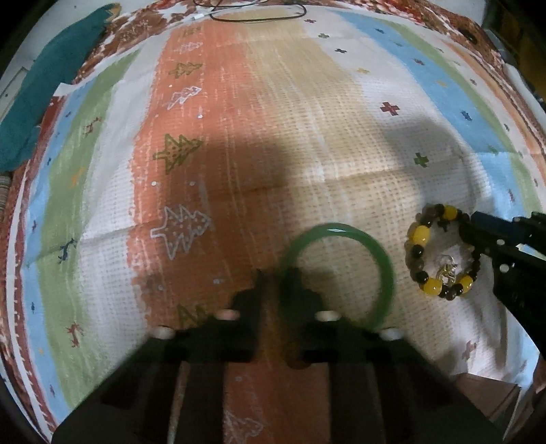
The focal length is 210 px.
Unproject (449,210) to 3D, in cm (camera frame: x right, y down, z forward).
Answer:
(13.2, -1.2, 12.0)

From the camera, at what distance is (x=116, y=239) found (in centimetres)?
12.3

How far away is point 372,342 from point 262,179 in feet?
0.368

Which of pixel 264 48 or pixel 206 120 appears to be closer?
pixel 206 120

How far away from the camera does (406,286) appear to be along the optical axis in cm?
11.4

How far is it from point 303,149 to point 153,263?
129 mm

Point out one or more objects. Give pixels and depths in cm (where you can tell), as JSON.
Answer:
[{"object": "black cord", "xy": [256, 20]}, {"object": "striped cloth", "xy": [273, 119], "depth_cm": 15.0}, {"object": "green jade bangle", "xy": [371, 246]}]

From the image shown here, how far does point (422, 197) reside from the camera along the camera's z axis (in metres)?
0.129

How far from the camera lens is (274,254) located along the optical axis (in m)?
0.121

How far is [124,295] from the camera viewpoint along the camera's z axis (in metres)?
0.111

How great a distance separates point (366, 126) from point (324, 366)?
0.580 ft

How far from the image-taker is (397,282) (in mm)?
115

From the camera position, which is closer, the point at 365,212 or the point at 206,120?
the point at 365,212

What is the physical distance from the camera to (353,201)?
5.12 inches

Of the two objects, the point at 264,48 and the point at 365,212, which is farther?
the point at 264,48

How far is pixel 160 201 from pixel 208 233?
46 millimetres

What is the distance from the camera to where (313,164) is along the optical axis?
138 mm

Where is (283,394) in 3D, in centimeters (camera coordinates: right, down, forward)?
(0.4, 10.0, 9.5)
